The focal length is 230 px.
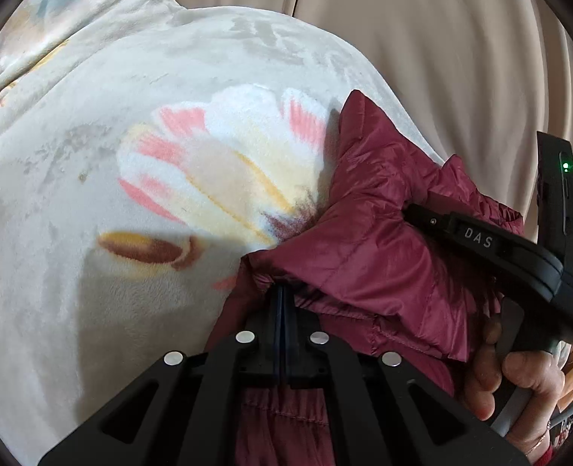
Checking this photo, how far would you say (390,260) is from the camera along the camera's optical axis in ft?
0.39

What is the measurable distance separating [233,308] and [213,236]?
0.04 meters

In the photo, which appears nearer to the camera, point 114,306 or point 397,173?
point 114,306

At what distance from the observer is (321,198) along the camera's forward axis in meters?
0.16

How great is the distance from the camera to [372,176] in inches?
5.48

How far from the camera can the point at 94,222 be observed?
0.09m

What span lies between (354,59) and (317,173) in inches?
7.67

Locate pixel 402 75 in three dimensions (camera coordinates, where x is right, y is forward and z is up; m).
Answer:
(0.163, 0.237, 0.218)

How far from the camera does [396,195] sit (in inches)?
5.50

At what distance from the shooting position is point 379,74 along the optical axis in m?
0.25

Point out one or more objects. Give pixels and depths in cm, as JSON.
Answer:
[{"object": "cream fleece blanket", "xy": [113, 288], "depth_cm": 8.4}, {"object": "maroon puffer jacket", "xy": [377, 251], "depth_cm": 11.7}]

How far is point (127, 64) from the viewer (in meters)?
0.14

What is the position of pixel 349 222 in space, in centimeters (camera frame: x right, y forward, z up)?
(3.3, 11.9, 0.5)

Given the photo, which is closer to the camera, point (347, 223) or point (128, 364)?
point (128, 364)

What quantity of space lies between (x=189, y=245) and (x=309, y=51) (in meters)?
0.24

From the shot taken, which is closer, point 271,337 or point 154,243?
point 271,337

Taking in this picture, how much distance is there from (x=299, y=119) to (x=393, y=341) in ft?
0.59

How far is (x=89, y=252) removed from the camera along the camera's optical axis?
0.09 meters
